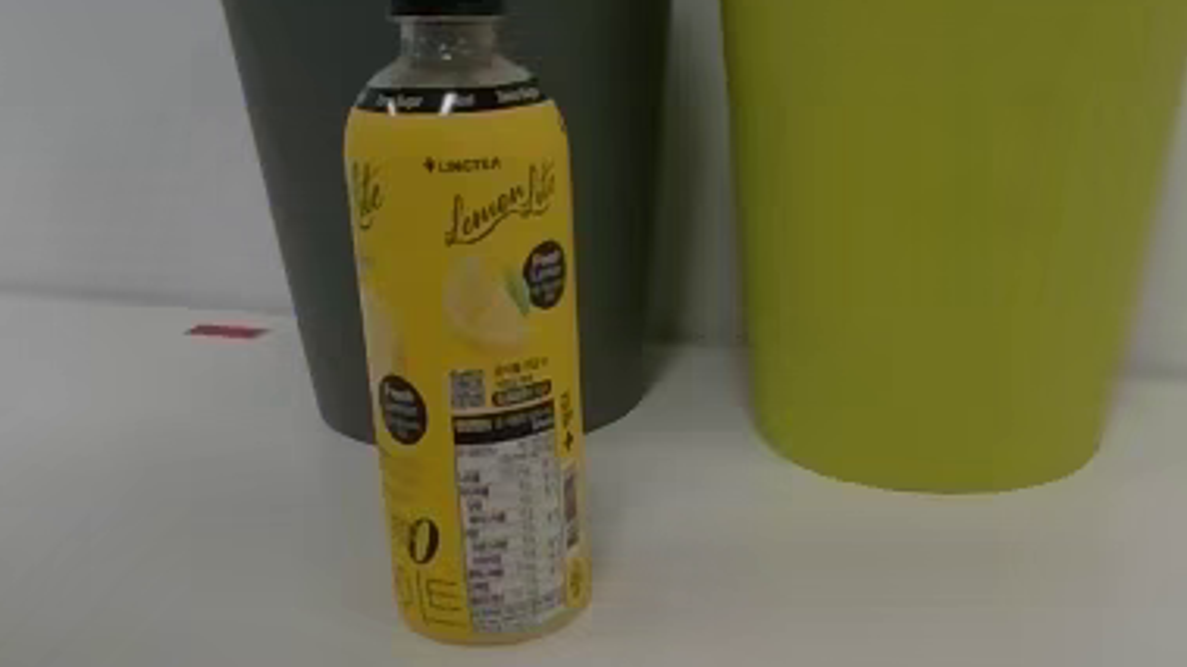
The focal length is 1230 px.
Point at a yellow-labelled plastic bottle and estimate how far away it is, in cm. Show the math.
Location: (471, 327)
Endpoints: (362, 294), (574, 279)
Size in the image = sqrt((574 - 362)**2 + (294 - 279)**2) = 213 px
Actual size ~ 6.0 cm
Depth = focal length * actual size / size in the image = 1230 * 6.0 / 213 = 34.6 cm
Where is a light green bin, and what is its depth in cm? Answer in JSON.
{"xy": [959, 180], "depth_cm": 44.1}
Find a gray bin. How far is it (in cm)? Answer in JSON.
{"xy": [612, 101], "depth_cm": 49.4}
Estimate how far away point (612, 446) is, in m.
0.543
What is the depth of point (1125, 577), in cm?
43.7
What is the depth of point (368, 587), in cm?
42.5
